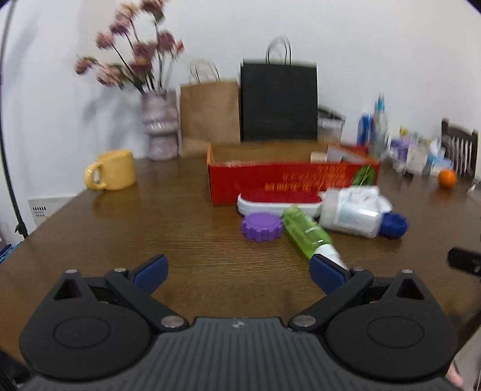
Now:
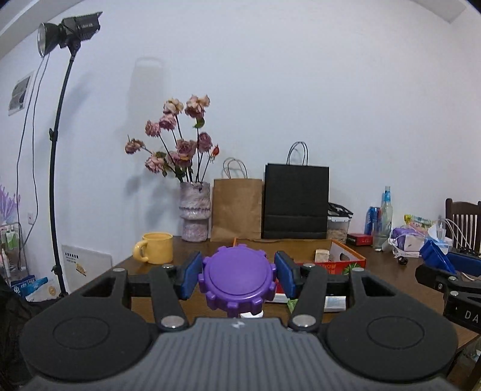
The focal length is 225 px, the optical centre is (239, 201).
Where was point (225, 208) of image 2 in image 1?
[195, 117]
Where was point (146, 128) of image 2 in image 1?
[98, 41]
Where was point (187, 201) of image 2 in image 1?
[151, 113]
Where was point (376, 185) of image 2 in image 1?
[368, 90]
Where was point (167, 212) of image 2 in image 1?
[130, 133]
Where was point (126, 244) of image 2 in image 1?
hidden
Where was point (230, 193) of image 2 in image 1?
[200, 99]
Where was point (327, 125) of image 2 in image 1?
[311, 24]
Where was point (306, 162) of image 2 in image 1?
[289, 61]
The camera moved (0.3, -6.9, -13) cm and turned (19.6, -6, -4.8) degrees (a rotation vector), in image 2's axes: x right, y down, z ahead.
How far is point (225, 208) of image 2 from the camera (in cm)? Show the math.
Match in image 1: (195, 117)
Lens distortion: too large to triangulate
Estimated depth ≈ 92.9 cm
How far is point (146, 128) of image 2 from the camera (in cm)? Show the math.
Match in image 1: (98, 41)
Lens distortion: too large to triangulate
Estimated depth ≈ 79.8 cm
